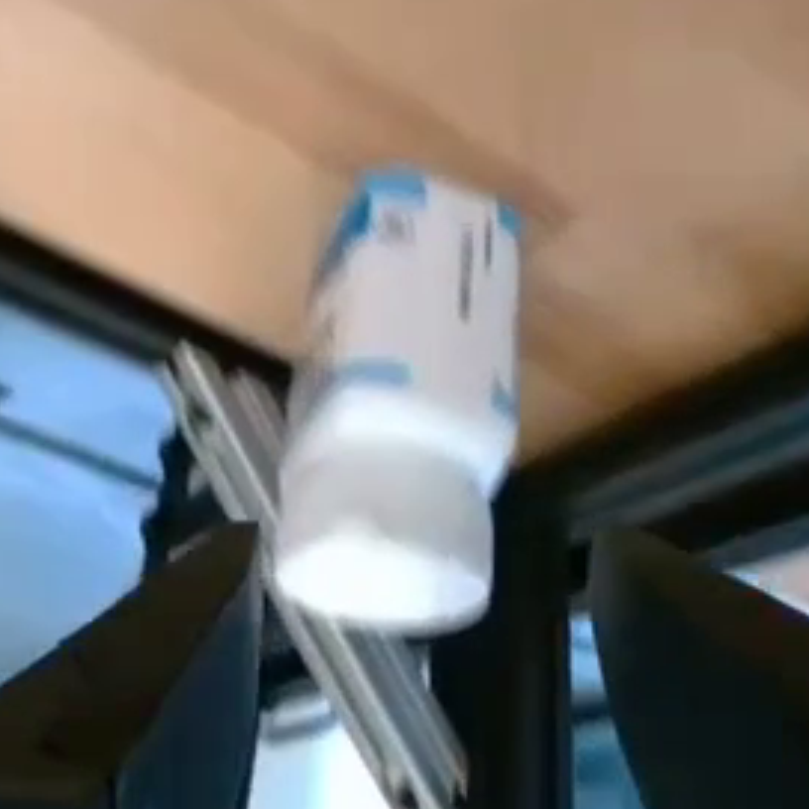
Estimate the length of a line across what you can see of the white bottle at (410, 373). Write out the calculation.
Real span ≈ 9.1 cm
Edges: (367, 627), (444, 182)
Span in pixels = sqrt((444 - 367)^2 + (627 - 182)^2) = 452 px
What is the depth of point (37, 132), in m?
0.202
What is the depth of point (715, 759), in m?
0.078
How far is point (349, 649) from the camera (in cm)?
24.2
